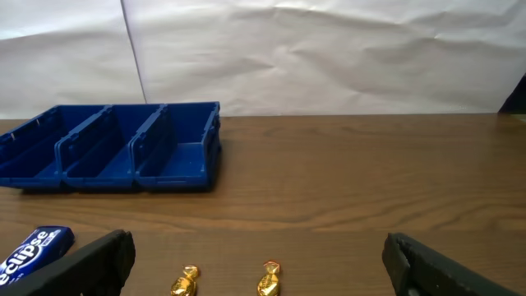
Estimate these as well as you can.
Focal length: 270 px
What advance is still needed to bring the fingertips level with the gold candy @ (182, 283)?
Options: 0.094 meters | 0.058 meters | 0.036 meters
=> 0.094 meters
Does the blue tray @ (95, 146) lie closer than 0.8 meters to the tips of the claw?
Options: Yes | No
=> Yes
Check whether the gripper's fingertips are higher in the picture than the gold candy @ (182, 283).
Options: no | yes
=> yes
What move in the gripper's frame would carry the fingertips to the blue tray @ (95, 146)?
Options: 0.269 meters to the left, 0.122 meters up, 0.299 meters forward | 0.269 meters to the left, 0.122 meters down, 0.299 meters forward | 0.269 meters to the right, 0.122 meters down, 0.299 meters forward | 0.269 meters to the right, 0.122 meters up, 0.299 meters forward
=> 0.269 meters to the left, 0.122 meters down, 0.299 meters forward
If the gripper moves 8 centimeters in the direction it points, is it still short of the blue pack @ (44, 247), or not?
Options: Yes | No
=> Yes
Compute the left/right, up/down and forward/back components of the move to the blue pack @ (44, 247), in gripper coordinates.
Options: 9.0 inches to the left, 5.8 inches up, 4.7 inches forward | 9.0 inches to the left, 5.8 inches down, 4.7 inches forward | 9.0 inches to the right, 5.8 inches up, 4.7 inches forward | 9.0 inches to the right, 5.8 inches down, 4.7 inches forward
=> 9.0 inches to the left, 5.8 inches down, 4.7 inches forward
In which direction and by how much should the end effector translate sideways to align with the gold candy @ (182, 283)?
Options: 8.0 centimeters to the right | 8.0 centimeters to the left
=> 8.0 centimeters to the left
